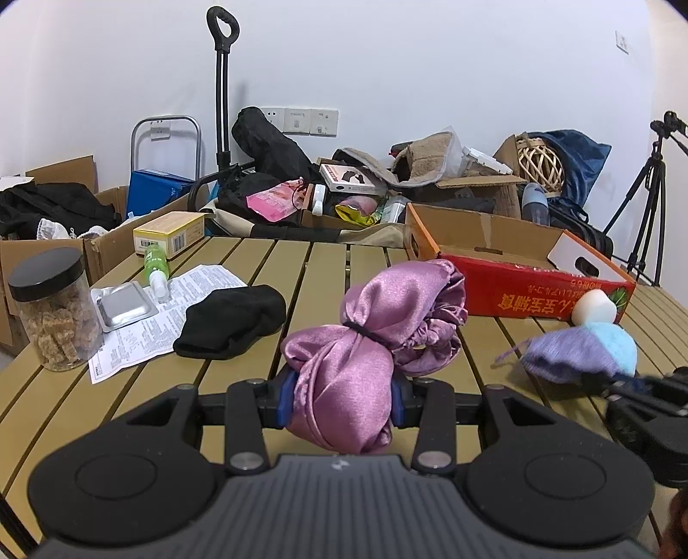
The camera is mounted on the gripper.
Query: What's the camera's distance to the surface at (277, 116)?
Result: ~0.925 m
Query: In this picture, how far from the camera is the surface at (362, 277)?
Result: ~0.426 m
Query: I want the depth gap: how far behind the surface at (231, 452) is the surface at (168, 254)?
Result: ~0.358 m
Query: Quick one: depth of the surface at (344, 419)?
Result: ~0.108 m
